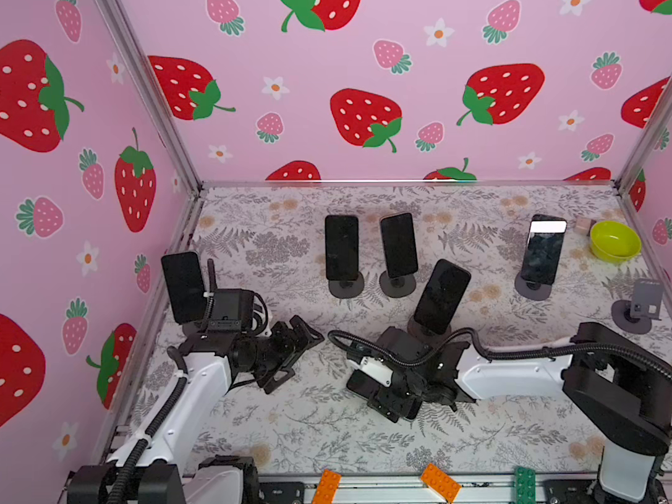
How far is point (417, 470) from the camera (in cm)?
79.5
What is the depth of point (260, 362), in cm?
72.4
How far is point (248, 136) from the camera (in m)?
1.15
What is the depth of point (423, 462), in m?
0.80
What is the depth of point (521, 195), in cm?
121.4
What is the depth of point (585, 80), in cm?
104.2
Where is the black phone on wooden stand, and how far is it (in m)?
(438, 303), 1.016 m
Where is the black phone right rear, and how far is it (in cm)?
(545, 237), 95.9 cm
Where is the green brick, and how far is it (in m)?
(525, 478), 0.768 m
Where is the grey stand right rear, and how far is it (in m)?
(534, 291), 1.022 m
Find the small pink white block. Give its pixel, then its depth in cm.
(582, 224), 112.0 cm
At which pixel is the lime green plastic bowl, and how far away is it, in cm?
(613, 241), 110.4 cm
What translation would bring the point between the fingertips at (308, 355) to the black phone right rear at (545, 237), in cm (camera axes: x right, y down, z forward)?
48.6, -22.0, 10.5
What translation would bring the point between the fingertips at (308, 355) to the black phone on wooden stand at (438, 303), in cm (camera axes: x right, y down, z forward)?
26.4, -7.1, 16.2
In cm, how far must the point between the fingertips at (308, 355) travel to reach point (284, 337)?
10.8
